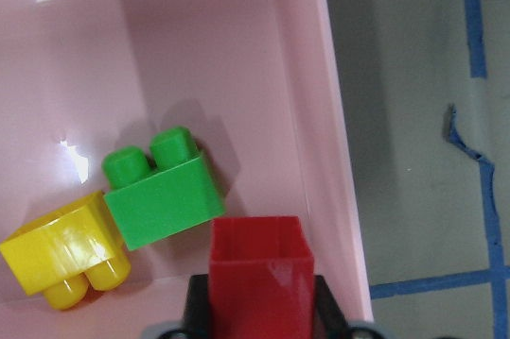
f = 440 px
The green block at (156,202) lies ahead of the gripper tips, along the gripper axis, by 103mm.
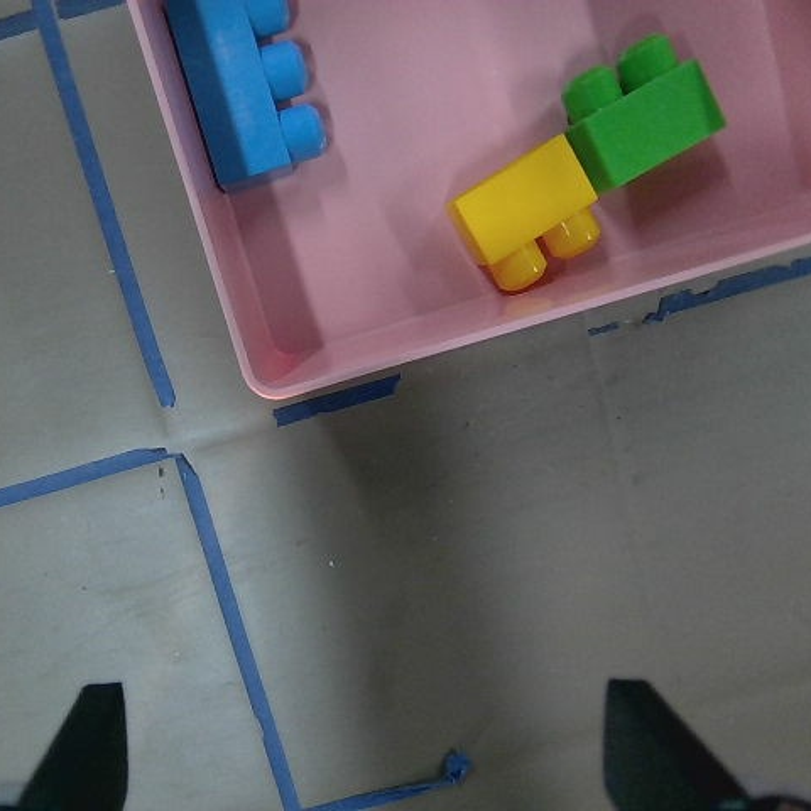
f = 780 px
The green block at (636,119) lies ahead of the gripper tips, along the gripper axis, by 250mm.
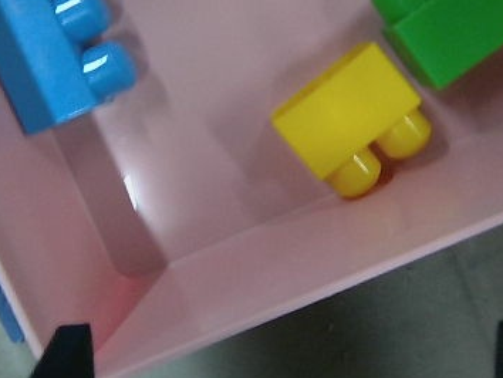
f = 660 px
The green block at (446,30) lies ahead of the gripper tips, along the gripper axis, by 162mm.
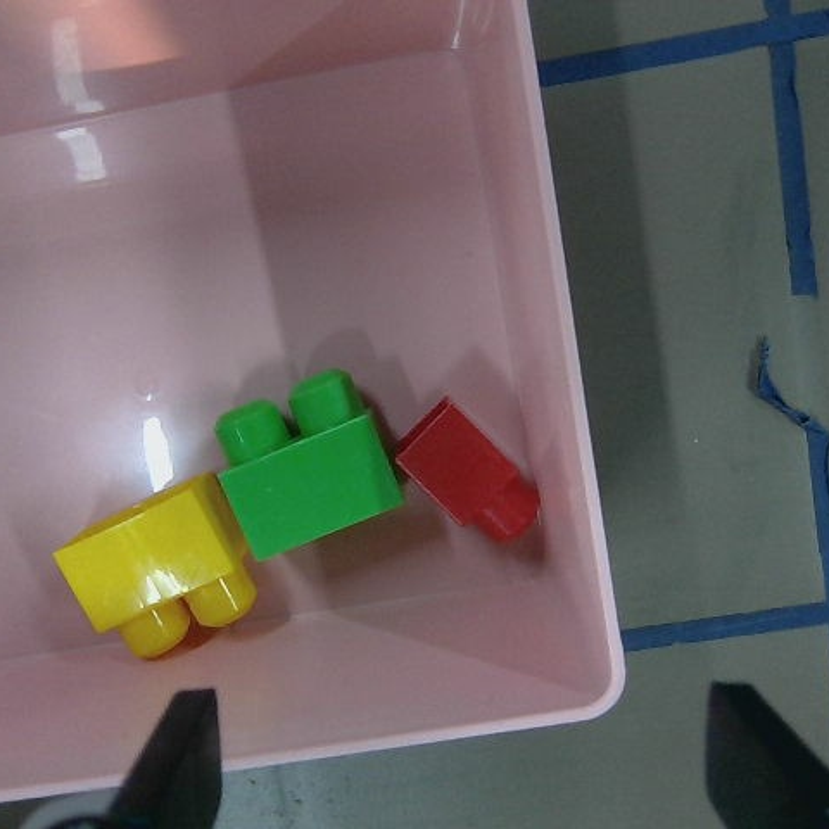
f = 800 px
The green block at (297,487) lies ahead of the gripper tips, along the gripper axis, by 152mm.
